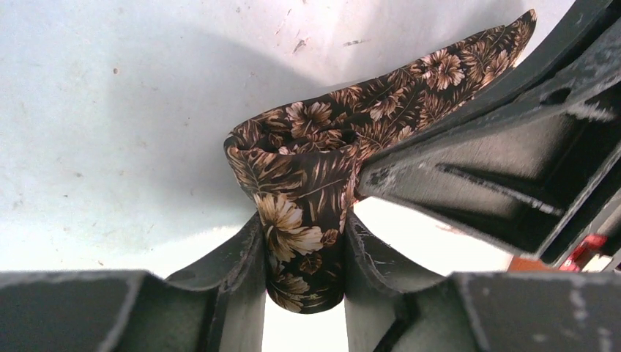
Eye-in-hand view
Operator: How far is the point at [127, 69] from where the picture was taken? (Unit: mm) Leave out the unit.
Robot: 104
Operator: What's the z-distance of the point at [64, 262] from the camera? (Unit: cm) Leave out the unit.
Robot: 11.1
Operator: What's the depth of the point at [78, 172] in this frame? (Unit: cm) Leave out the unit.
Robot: 10.5
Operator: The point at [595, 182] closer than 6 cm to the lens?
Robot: No.
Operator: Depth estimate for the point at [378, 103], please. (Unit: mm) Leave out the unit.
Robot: 161
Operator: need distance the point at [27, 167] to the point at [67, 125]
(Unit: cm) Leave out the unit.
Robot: 1.7
